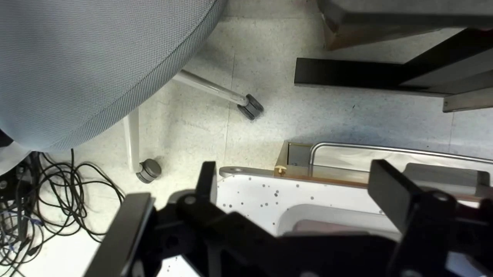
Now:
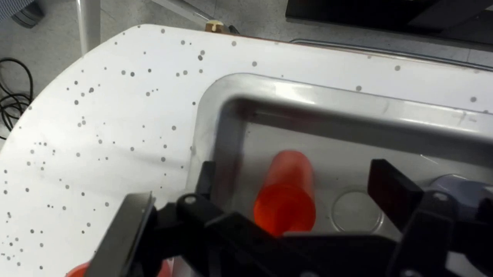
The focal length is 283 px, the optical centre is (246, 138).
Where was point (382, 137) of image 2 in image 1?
hidden
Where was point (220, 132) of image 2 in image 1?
hidden
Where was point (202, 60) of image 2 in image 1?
[277, 196]
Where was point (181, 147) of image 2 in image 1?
hidden
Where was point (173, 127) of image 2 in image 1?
hidden
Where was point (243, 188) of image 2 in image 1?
hidden
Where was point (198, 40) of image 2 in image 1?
[273, 183]
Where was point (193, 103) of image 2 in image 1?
[272, 223]
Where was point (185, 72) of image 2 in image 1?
[265, 204]
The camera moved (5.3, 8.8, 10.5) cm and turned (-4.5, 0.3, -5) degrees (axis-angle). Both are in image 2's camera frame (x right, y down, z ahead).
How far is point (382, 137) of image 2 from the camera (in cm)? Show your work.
Match in image 1: hidden, so can't triangulate
Depth by eye: about 23.0 cm
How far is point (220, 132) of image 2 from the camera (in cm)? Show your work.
Match in image 1: hidden, so can't triangulate
Depth by eye: about 18.6 cm
